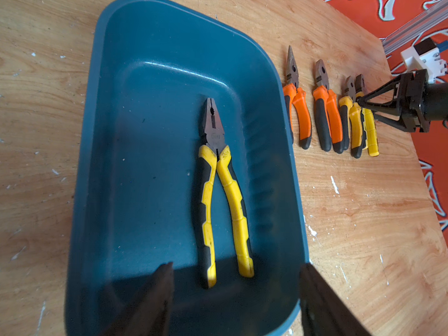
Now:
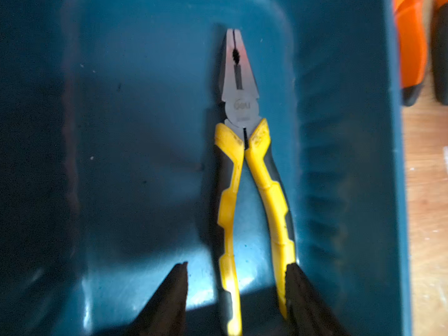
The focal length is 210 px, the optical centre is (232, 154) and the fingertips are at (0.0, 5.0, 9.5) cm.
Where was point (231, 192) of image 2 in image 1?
[210, 184]
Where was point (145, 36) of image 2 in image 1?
[161, 96]
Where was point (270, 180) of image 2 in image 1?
[231, 179]
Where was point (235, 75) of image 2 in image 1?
[211, 120]
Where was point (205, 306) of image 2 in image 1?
[189, 266]
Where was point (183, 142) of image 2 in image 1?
[180, 157]
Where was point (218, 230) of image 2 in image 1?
[201, 206]
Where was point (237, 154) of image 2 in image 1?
[213, 162]
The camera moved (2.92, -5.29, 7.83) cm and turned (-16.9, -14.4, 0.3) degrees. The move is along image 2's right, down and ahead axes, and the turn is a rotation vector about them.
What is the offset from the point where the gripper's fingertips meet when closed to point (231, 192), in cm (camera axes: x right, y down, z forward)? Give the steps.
In image 1: (210, 184)
Lens distortion: small
Corrected for the turn = (210, 184) rotated by (16.9, 14.4, -0.3) degrees = (263, 121)
Disparity in y = 121 - 192 = -71 px
Pixels from centre = 121 - 154 = -33 px
Depth = (focal length · move down - pixels from centre · move ahead) / disparity = (210 · (-5.29) - (-33) · 7.83) / (-71) = (-1110.9 - (-258.39)) / (-71) = -852.51 / (-71) = 12.0 cm
Right of the camera = (x - centre x) · depth / focal length = (231 - 232) · 12.0 / 210 = -0.1 cm
Down from the camera = (y - centre y) · depth / focal length = (192 - 154) · 12.0 / 210 = 2.2 cm
Offset = (right, down, depth) - fingertips = (-0.1, 2.2, 12.0) - (0.0, 5.0, 9.5) = (-0.1, -2.8, 2.5) cm
If I closed now, would that point be between the fingertips? no
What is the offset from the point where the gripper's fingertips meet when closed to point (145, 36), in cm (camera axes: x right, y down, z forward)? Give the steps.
In image 1: (161, 96)
Lens distortion: small
Corrected for the turn = (161, 96) rotated by (16.9, 14.4, -0.3) degrees = (211, 27)
Disparity in x = 211 - 145 = 66 px
Pixels from centre = 211 - 232 = -21 px
Depth = (focal length · move right - pixels from centre · move ahead) / disparity = (210 · 2.92 - (-21) · 7.83) / 66 = (613.2 - (-164.43)) / 66 = 777.63 / 66 = 11.8 cm
Right of the camera ≈ -4.9 cm
Down from the camera ≈ -6.2 cm
Offset = (right, down, depth) - fingertips = (-4.9, -6.2, 11.8) - (0.0, 5.0, 9.5) = (-4.9, -11.2, 2.3) cm
If I closed now, would that point be between the fingertips? no
